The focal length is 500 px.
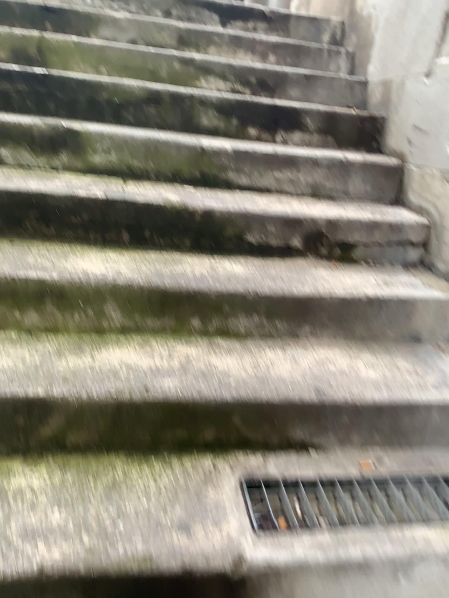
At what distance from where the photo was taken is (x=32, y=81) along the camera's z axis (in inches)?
77.7

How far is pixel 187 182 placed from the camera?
5.83 feet

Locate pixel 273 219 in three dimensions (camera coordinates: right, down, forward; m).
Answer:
(0.17, -0.24, 1.65)

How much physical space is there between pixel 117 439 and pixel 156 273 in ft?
1.55

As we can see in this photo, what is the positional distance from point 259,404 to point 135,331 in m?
0.40

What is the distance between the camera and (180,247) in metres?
1.61

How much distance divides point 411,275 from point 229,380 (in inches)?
31.0

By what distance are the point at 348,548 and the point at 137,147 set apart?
1448 millimetres

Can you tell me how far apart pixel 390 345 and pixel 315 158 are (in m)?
0.84

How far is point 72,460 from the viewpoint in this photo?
108 cm

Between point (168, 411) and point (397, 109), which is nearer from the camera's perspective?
point (168, 411)

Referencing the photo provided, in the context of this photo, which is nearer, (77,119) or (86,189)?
(86,189)

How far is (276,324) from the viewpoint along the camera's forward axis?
4.64 feet

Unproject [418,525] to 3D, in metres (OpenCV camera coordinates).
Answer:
(0.40, 0.48, 1.03)

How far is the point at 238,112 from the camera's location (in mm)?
2104

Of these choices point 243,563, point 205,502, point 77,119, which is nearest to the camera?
point 243,563

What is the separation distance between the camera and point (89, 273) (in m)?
1.32

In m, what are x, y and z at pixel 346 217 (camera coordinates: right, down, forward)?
(0.42, -0.26, 1.70)

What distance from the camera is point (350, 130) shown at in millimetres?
2168

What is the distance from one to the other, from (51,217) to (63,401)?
0.67 meters

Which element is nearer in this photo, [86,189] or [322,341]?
[322,341]

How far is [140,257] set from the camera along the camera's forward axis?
4.86ft

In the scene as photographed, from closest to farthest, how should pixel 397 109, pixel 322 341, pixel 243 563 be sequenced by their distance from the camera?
pixel 243 563
pixel 322 341
pixel 397 109
